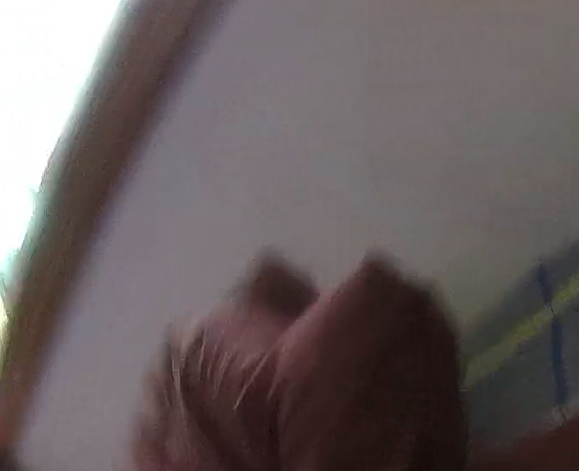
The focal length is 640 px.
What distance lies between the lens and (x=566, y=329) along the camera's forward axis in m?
0.378

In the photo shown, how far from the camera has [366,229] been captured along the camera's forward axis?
504 millimetres

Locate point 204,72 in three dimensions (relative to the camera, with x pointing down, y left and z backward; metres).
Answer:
(-0.130, 0.070, -0.500)

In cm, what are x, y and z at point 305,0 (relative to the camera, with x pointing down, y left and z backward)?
(-16.7, -0.6, -43.7)

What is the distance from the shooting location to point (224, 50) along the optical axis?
48.3 cm

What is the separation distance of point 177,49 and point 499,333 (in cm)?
33.7

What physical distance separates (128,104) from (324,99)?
184mm

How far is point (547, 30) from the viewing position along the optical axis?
0.376m

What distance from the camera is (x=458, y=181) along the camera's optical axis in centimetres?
45.3

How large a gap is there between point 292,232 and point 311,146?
79mm

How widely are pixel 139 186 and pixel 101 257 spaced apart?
10.5cm

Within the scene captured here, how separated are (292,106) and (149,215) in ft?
0.610

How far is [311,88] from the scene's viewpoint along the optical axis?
469 millimetres

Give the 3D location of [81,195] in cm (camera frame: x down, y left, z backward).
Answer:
(-4.6, 20.8, -62.1)

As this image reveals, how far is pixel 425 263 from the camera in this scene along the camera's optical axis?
0.496 meters

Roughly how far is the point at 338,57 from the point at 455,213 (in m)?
0.143

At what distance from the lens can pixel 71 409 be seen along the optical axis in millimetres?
788

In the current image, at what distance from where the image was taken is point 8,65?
0.700m
